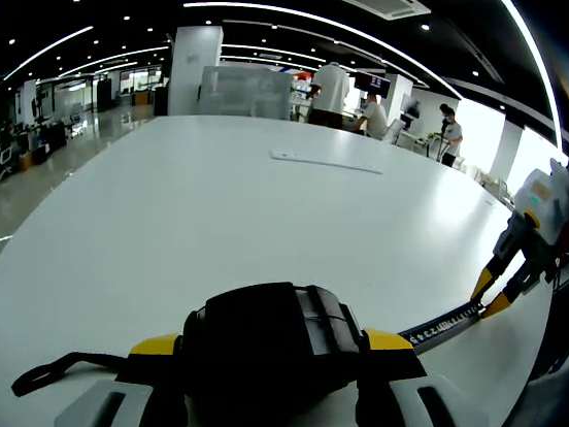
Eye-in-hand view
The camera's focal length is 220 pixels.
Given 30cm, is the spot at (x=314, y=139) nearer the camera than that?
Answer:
no
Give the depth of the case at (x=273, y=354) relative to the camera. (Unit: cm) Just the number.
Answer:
5.9
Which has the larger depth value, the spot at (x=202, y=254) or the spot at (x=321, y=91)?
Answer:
spot at (x=321, y=91)
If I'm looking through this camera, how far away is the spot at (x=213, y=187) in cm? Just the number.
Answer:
30.1
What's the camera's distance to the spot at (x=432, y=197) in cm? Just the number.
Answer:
47.4
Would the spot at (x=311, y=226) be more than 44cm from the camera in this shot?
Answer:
no
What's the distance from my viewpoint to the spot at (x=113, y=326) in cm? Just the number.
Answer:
10.9
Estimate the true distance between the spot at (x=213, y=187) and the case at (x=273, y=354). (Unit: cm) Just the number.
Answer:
27.4
